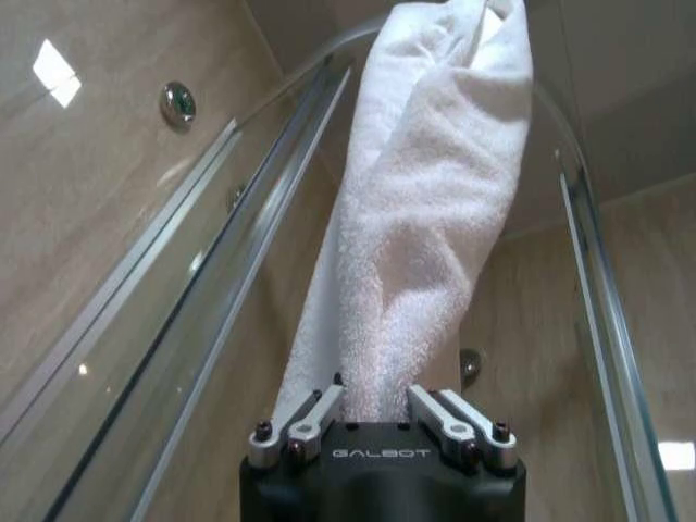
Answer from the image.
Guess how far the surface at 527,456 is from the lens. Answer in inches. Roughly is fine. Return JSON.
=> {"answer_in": 37}
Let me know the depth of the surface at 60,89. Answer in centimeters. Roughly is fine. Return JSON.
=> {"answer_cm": 75}
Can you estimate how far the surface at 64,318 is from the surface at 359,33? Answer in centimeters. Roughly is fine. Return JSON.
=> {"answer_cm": 77}
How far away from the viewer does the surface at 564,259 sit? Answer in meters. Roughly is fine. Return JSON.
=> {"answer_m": 1.24}
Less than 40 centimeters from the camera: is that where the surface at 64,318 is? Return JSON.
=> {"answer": false}
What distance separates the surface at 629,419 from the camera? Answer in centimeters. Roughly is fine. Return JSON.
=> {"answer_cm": 50}
